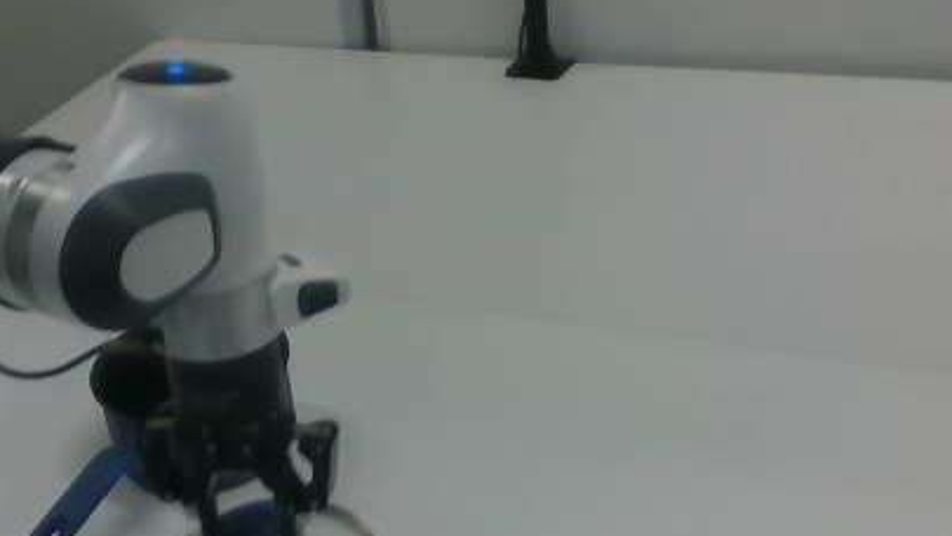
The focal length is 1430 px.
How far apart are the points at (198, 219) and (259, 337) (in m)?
0.11
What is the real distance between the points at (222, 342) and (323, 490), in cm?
13.9
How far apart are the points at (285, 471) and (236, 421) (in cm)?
7.1
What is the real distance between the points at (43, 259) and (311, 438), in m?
0.25
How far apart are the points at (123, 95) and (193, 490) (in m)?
0.30
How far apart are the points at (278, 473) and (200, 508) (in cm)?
6.4
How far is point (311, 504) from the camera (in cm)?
96.7
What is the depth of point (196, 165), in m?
0.82
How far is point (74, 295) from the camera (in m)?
0.78
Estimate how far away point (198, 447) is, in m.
0.97
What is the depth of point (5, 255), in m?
0.80
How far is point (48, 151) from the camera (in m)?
0.82
